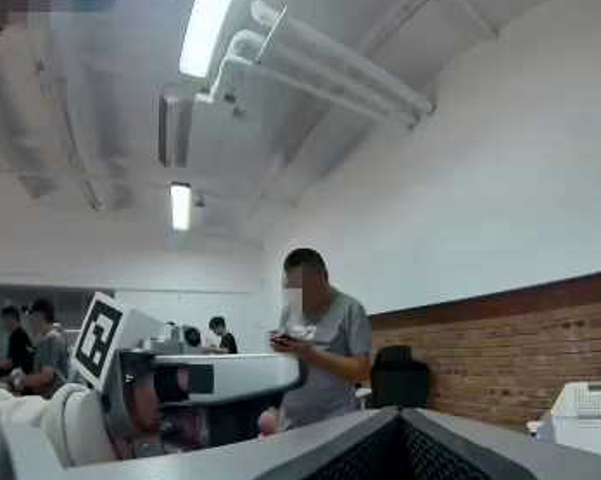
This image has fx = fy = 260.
### Give me the depth of the basket at <593, 420>.
0.30 metres

### Give me the depth of point <190, 303>.
4.23 metres

### Give me the depth of point <294, 242>.
3.62 metres

### Give me the depth of point <577, 442>.
0.32 metres

### Give me the depth of point <263, 304>.
4.53 metres

### Give me the depth of point <206, 327>.
4.16 metres

### Estimate the true distance between point <577, 442> and the basket at <593, 420>.
0.09 metres

